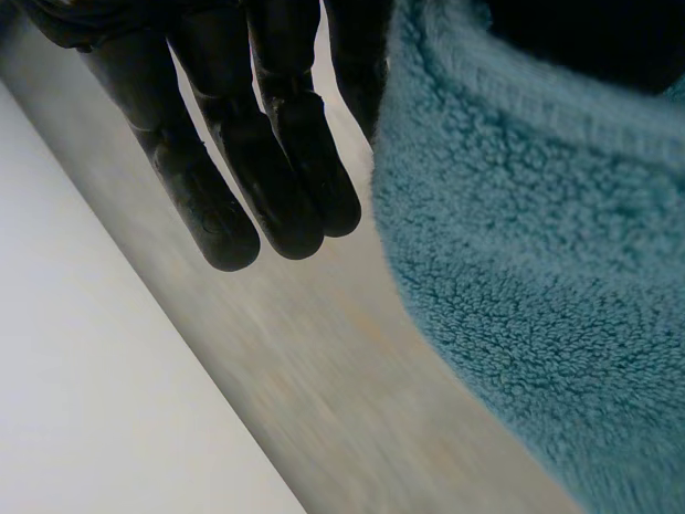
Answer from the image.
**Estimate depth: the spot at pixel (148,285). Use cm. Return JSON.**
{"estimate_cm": 70.5}

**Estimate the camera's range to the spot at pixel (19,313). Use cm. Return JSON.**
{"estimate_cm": 47.7}

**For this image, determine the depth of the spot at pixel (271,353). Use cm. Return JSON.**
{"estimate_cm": 61.1}

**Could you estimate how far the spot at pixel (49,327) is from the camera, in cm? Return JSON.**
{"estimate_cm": 49.2}

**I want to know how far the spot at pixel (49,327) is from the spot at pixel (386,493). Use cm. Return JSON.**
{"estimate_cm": 44.0}

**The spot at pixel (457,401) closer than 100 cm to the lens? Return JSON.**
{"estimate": true}

